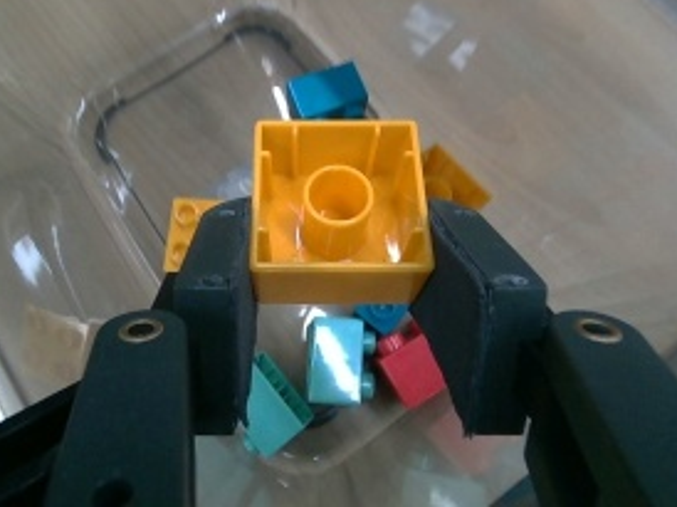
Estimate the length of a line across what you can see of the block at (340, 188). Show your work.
Real size ≈ 3.4 cm
Endpoints: (340, 122), (340, 302)
Size in the image = 302 - 122 = 180 px
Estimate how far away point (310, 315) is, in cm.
22.1
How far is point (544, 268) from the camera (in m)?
0.22
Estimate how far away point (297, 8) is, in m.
0.27
